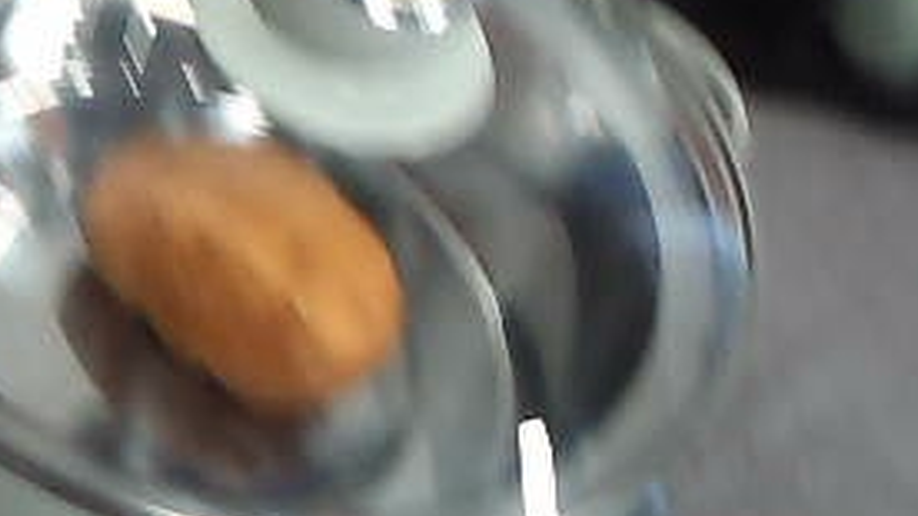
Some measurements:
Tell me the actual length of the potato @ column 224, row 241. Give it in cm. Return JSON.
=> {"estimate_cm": 8.9}
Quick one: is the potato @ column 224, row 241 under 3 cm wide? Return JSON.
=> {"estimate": false}
